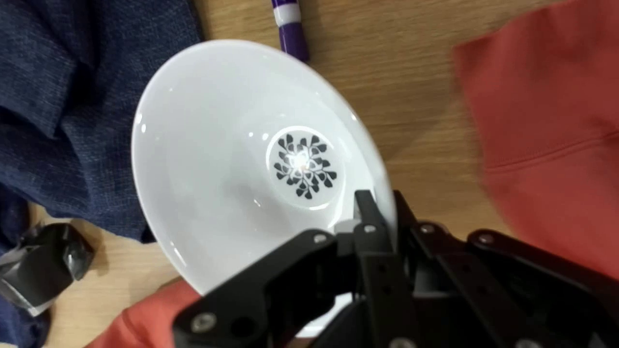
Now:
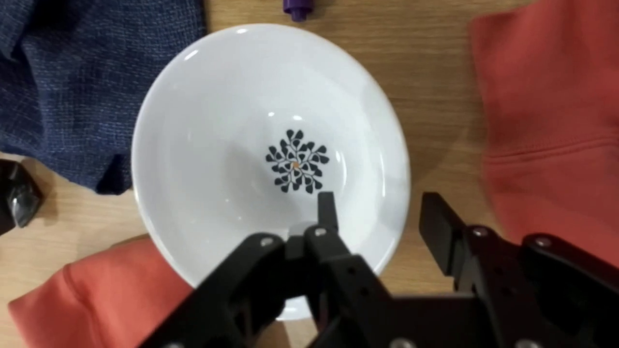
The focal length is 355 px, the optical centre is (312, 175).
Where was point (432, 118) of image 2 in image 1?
[431, 137]
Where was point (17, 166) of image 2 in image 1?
[67, 226]
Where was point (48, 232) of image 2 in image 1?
[101, 281]
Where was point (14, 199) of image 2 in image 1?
[69, 256]
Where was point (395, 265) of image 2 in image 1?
hidden
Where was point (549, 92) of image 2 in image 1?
[533, 102]
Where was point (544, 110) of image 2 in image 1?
[530, 119]
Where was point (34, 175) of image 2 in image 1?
[83, 232]
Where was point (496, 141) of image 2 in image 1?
[492, 151]
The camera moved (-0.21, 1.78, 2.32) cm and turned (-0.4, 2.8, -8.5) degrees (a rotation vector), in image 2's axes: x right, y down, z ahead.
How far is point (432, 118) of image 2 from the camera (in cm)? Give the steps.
In image 1: (431, 137)
Lens distortion: small
With the camera's turn undone = (431, 137) rotated by (0.4, -2.8, 8.5) degrees = (417, 152)
Disparity in y = 152 - 118 = 34 px
Pixels from centre = 152 - 175 = -23 px
Depth = (focal length * move down - pixels from centre * move ahead) / disparity = (355 * 1.78 - (-23) * 2.32) / 34 = (631.9 - (-53.36)) / 34 = 685.26 / 34 = 20.2 cm
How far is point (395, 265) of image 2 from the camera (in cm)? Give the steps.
In image 1: hidden, so can't triangulate
Depth by eye ~ 22.6 cm
